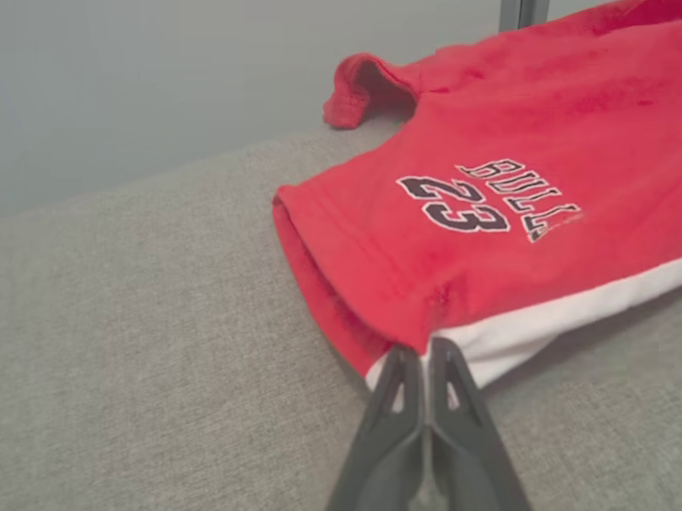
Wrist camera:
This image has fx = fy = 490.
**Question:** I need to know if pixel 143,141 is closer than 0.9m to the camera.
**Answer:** yes

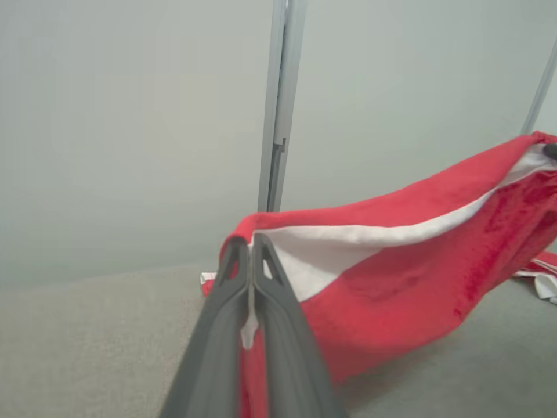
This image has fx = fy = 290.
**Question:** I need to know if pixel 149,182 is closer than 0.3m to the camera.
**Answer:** no

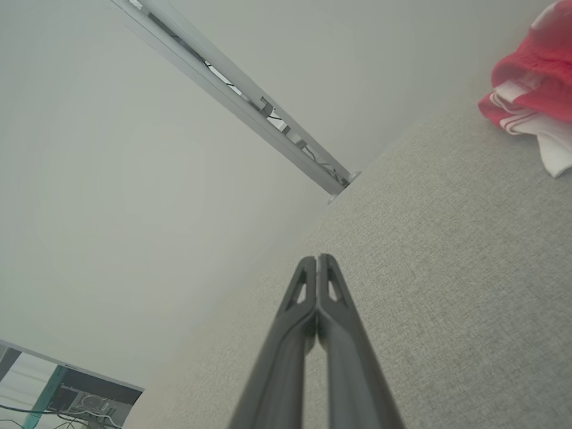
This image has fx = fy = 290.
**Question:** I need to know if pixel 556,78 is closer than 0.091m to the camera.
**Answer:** no

